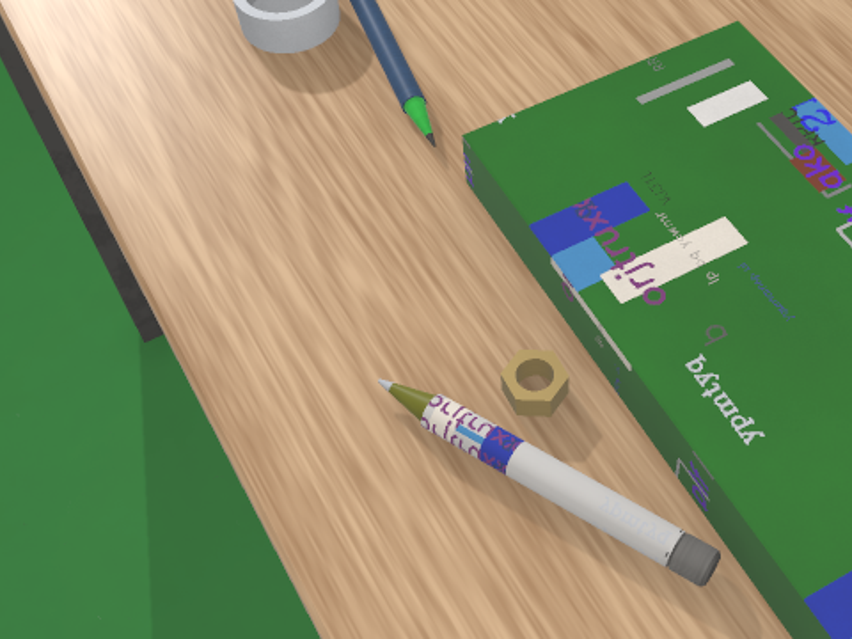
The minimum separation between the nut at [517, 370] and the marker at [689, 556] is 10 mm.
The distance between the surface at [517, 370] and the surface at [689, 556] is 84 mm.
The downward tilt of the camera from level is 54 deg.
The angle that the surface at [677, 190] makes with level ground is 0 deg.
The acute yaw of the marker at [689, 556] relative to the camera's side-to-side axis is 36 deg.
